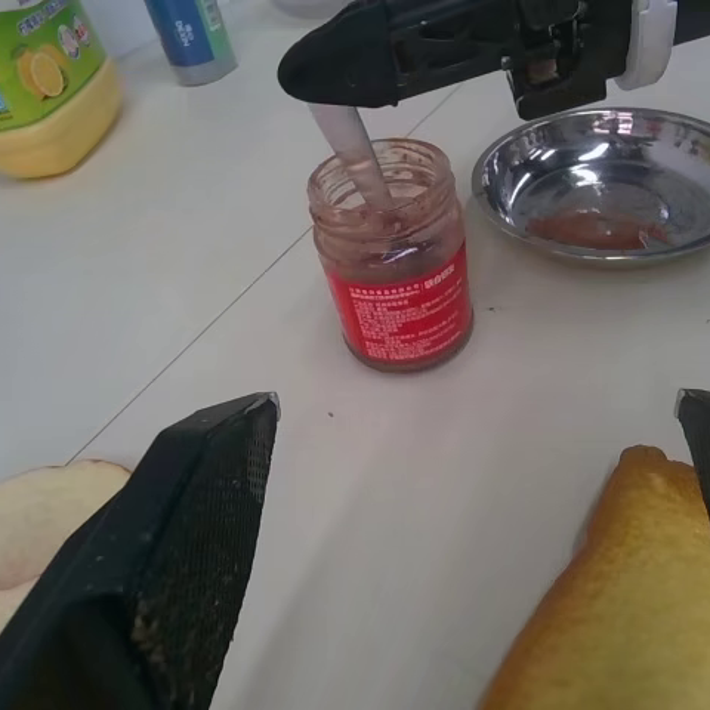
Vertical direction in the photo, the spoon at (x=348, y=139) to the jam jar at (x=391, y=255): down.
Moving the jam jar at (x=391, y=255) over to the steel dish at (x=617, y=182) requires a horizontal shift in the frame to the right.
versus the steel dish at (x=617, y=182), the jam jar at (x=391, y=255) in camera depth: closer
In this photo, the way the spoon at (x=348, y=139) must go, left or right, to reach the steel dish at (x=617, y=182) is right.
